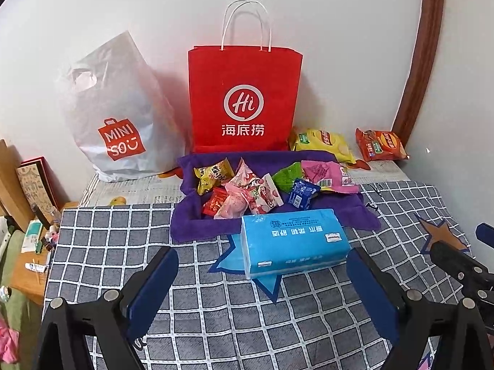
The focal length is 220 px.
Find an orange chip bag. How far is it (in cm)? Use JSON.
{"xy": [375, 144], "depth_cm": 62.0}
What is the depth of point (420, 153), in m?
0.633
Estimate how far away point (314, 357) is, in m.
0.222
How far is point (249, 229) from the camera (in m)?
0.316
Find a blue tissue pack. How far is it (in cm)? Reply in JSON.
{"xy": [303, 240], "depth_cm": 30.8}
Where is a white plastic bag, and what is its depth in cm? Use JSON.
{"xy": [119, 114], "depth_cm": 34.0}
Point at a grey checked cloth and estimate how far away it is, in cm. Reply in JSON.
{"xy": [219, 342], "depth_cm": 23.1}
